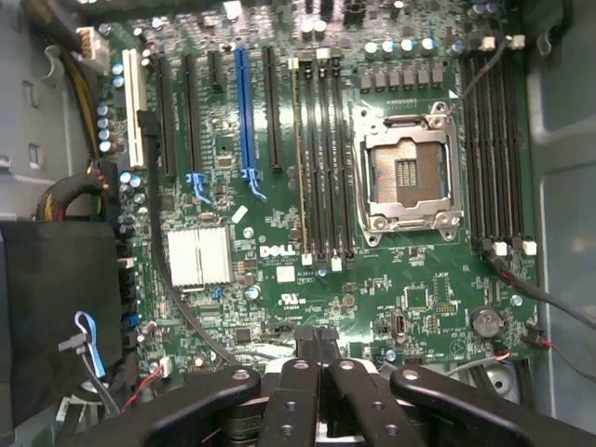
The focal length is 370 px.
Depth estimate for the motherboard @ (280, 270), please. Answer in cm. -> 27.7 centimetres
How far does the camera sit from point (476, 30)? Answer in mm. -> 267 millimetres
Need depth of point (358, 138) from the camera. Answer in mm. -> 271 millimetres
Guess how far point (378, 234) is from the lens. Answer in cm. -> 27.2 centimetres
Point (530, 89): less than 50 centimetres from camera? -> Yes
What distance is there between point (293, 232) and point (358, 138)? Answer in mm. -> 85 millimetres
